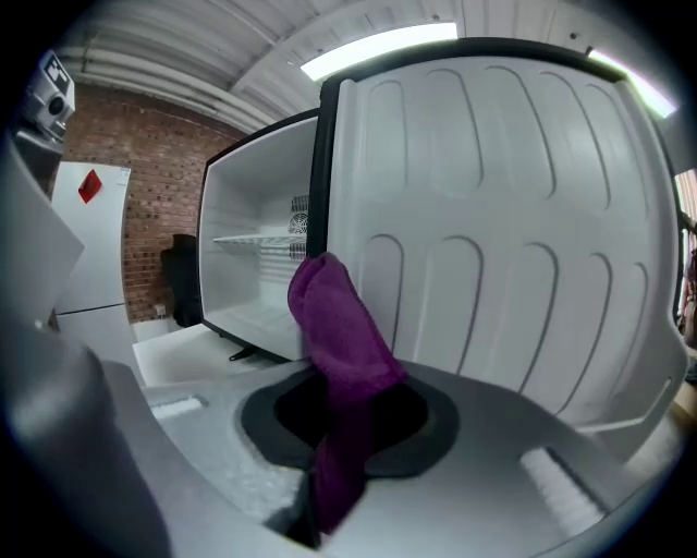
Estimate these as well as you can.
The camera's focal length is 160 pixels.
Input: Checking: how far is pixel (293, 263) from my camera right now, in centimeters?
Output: 47.6 centimeters
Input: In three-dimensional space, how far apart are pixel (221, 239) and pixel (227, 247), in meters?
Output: 0.050 meters
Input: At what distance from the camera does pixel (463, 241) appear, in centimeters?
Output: 10.5 centimeters
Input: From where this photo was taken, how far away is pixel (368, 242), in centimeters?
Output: 14.1 centimeters
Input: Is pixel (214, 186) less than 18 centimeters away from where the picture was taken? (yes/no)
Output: no
